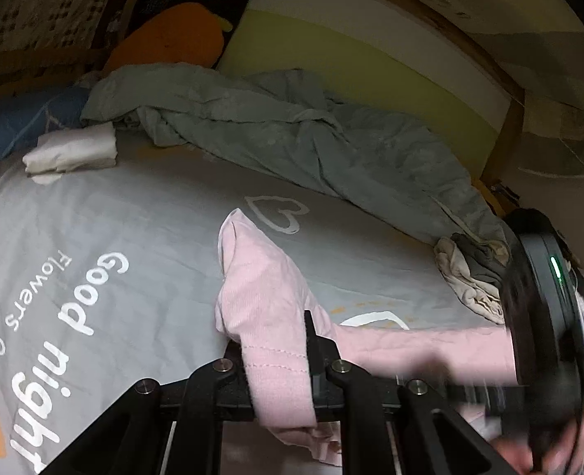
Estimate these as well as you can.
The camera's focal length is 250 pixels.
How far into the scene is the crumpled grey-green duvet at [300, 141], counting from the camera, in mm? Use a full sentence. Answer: From where the picture was taken, the crumpled grey-green duvet at [300, 141] is about 586 mm away.
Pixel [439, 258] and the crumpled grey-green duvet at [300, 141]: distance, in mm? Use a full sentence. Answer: The distance of pixel [439, 258] from the crumpled grey-green duvet at [300, 141] is about 421 mm.
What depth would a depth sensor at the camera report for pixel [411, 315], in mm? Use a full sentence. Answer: Pixel [411, 315] lies at roughly 307 mm from the camera.
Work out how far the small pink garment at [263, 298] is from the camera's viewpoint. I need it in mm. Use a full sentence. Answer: The photo places the small pink garment at [263, 298] at a depth of 99 mm.
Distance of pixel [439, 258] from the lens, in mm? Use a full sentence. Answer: From the lens, pixel [439, 258] is about 490 mm away.
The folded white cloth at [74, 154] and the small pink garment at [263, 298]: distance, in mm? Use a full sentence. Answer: The Euclidean distance from the folded white cloth at [74, 154] to the small pink garment at [263, 298] measures 407 mm.
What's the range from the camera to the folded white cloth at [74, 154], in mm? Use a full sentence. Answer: Judging by eye, the folded white cloth at [74, 154] is 273 mm from the camera.
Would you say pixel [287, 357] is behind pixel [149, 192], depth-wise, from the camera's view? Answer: No.
